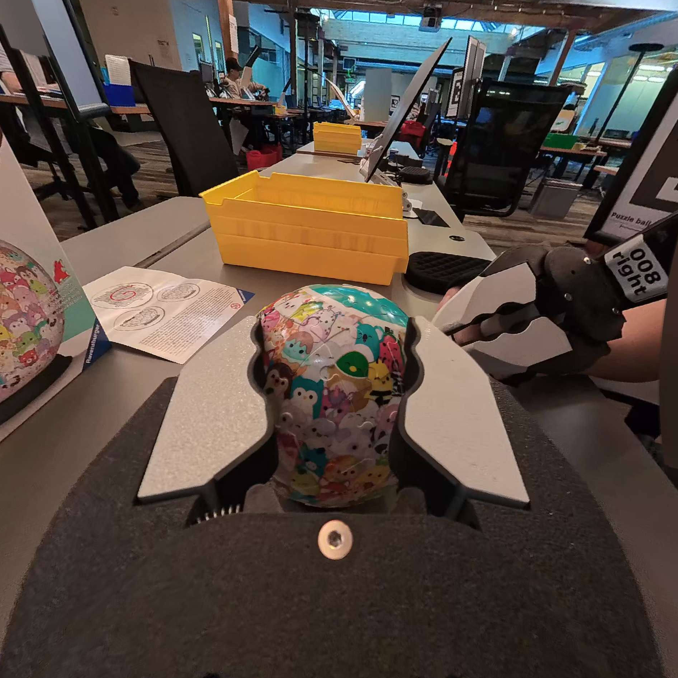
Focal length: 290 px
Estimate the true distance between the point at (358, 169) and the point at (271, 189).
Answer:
1056 mm
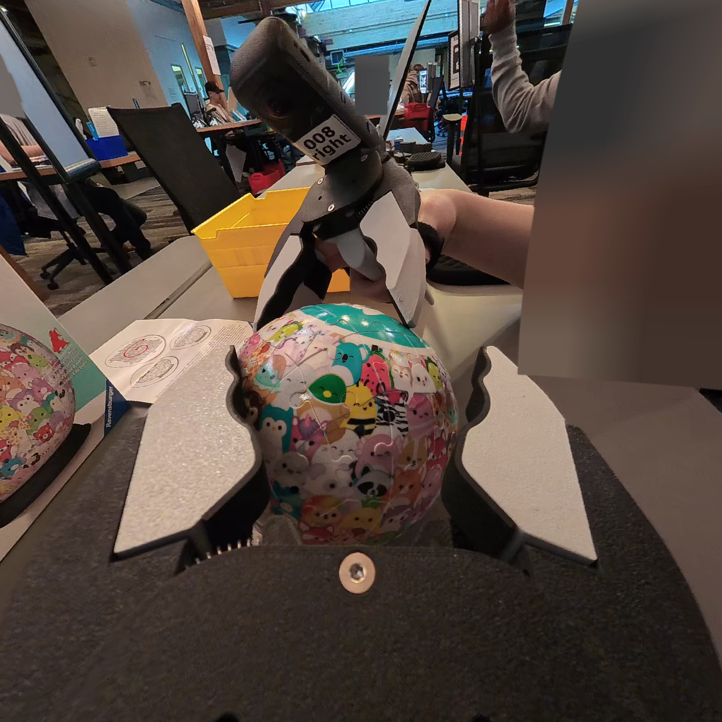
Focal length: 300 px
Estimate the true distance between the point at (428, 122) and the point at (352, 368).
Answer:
5042 mm
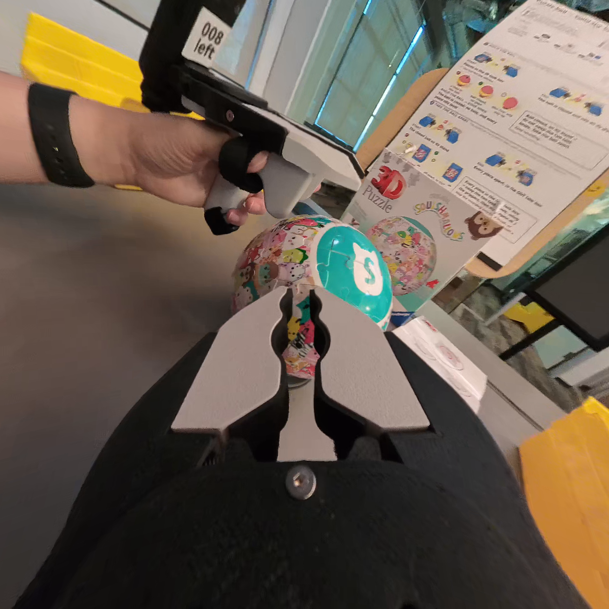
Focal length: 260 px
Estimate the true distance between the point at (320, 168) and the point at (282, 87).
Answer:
3588 mm
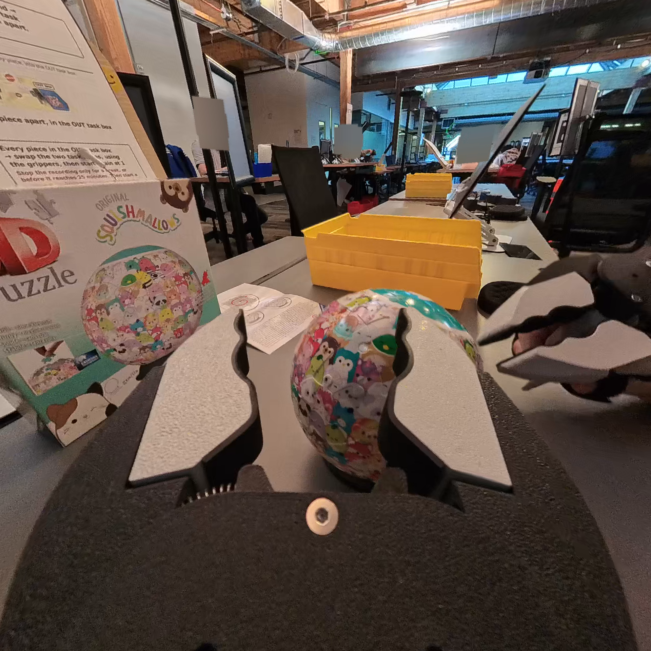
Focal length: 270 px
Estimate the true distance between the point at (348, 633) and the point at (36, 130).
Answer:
429 mm
